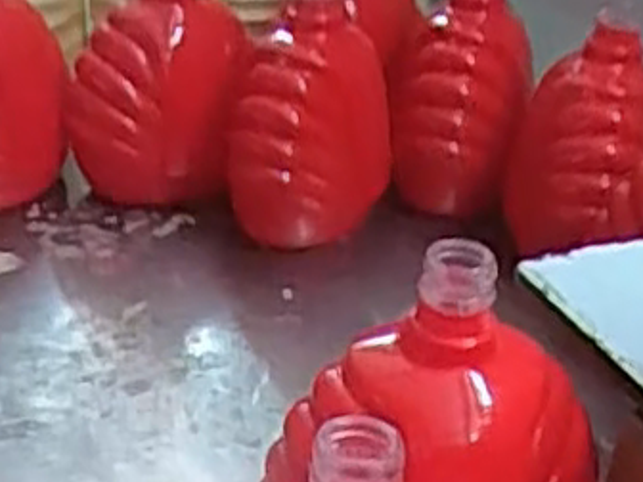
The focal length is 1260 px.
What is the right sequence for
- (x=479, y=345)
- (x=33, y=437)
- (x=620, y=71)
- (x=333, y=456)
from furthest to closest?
(x=620, y=71), (x=33, y=437), (x=479, y=345), (x=333, y=456)

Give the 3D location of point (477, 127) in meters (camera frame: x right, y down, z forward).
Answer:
(0.097, -0.070, 0.788)

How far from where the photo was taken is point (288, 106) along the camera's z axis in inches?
30.03

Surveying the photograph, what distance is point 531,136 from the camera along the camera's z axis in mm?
762

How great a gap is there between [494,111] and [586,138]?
0.228 feet

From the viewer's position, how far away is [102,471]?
614 millimetres

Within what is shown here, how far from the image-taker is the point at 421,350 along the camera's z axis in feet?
1.561

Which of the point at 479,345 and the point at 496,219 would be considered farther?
the point at 496,219

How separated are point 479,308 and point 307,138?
1.086 feet

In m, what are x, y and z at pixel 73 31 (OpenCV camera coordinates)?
(-0.179, -0.151, 0.912)

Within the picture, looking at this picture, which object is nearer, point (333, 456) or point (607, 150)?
point (333, 456)

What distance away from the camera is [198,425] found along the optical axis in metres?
0.649

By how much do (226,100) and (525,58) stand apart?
0.647ft

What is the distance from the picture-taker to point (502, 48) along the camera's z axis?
81.1 cm

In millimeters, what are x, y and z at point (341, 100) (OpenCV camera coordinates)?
(12, -88, 791)

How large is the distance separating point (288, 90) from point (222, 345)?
16.3 cm

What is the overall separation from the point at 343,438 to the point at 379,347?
0.406 feet

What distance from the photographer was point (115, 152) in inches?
33.95

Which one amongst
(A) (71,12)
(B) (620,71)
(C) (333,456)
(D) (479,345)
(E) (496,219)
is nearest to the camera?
(C) (333,456)

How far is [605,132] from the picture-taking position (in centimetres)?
73.3

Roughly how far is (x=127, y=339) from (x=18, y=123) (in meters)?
0.180

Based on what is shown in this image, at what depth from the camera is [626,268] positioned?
0.573 meters

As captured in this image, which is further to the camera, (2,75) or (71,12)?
(71,12)
